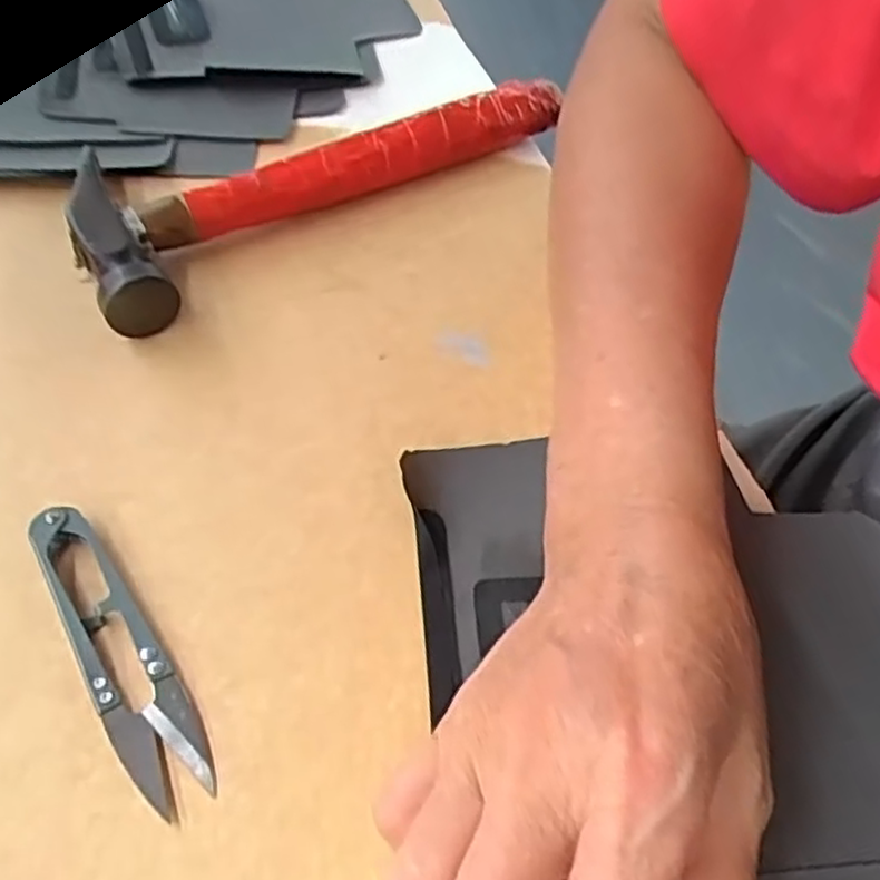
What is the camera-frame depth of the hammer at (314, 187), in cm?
37.2
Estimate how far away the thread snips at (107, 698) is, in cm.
24.3
